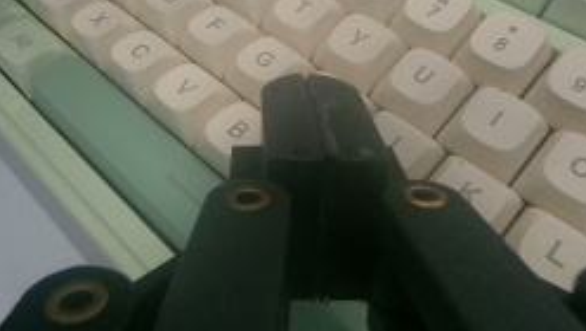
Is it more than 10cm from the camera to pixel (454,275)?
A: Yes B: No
B
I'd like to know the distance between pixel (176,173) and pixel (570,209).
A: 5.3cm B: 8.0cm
B
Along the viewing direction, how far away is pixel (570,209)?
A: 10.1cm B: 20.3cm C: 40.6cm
A
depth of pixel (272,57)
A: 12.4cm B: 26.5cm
A
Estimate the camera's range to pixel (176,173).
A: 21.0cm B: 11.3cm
B
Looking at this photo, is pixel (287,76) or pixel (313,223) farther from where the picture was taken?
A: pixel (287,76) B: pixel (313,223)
A
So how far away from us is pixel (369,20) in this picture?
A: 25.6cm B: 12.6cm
B
